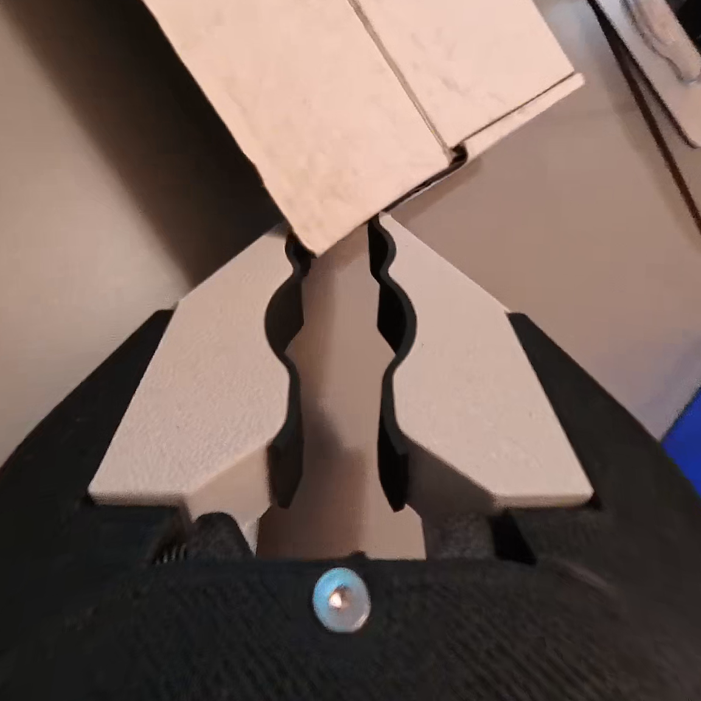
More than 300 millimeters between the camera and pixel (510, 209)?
no

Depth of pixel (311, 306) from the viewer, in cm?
15.8 centimeters

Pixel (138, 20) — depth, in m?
0.136 meters

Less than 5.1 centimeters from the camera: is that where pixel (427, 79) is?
no

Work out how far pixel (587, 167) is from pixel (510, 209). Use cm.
9.8 centimeters

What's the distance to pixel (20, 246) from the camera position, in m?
0.113 meters

